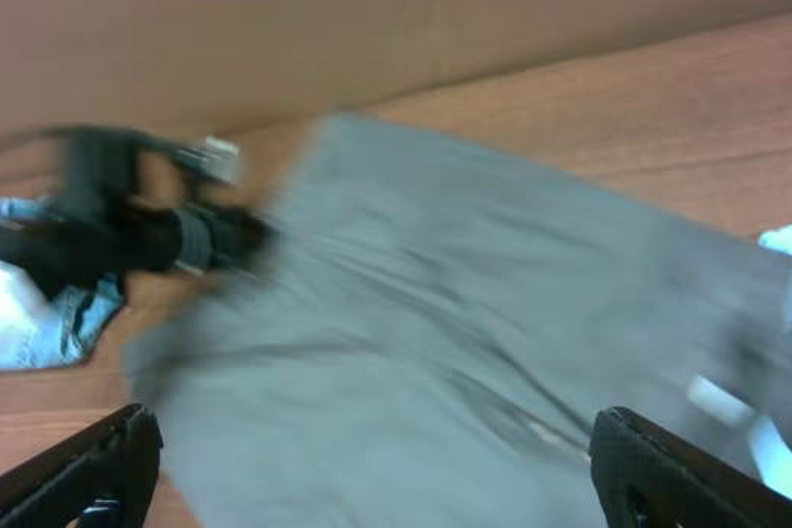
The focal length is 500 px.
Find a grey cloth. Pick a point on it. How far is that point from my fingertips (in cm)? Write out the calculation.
Where the fingertips would meet: at (372, 432), depth ~ 9.5 cm
Grey cloth: at (482, 302), depth ~ 50.6 cm
Ahead = object depth - fingertip depth = 50.6 - 9.5 = 41.1 cm
Right of the fingertips ~ 11.0 cm
Down from the fingertips ~ 1.9 cm
Distance = sqrt(ahead**2 + right**2 + down**2) = sqrt(41.1**2 + 11.0**2 + 1.9**2) = 42.6 cm
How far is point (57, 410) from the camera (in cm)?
60.3
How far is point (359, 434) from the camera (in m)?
0.485
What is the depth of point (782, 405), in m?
0.383
